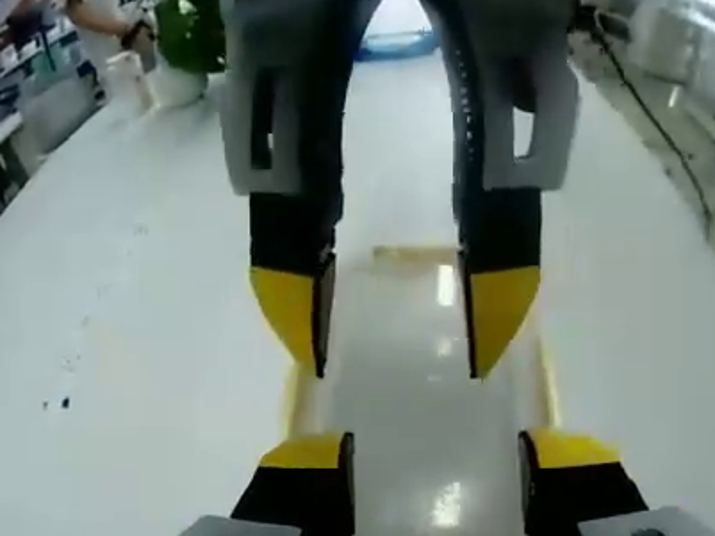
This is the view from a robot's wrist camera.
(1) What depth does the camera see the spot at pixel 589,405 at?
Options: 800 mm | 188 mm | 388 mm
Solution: 188 mm
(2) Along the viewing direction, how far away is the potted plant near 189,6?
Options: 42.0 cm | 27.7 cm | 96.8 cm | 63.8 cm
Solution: 42.0 cm
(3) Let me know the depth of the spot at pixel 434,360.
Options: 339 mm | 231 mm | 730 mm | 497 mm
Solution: 231 mm
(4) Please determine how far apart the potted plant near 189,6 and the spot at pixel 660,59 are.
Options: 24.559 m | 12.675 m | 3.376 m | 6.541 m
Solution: 3.376 m
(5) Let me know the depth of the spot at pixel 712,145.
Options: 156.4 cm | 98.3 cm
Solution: 156.4 cm
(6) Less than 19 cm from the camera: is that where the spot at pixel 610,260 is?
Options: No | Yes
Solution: No
